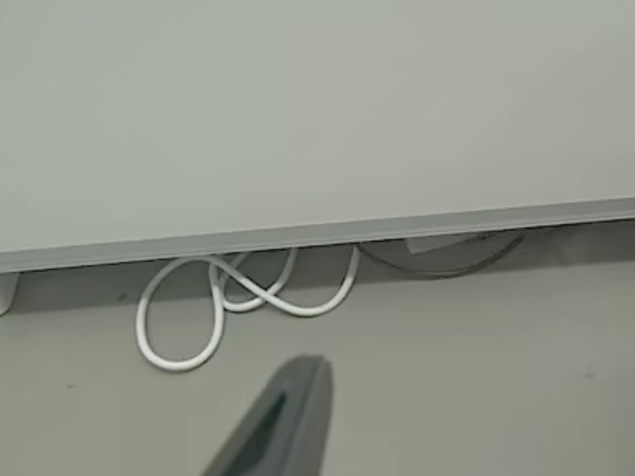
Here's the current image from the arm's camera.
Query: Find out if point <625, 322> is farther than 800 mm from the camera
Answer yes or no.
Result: No
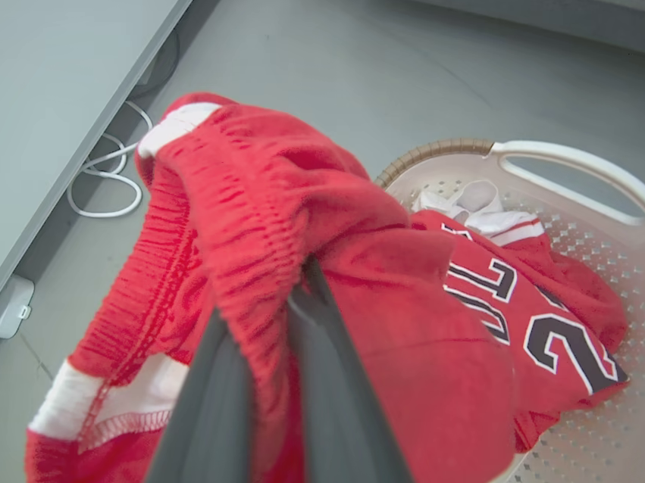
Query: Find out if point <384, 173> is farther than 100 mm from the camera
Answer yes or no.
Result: Yes
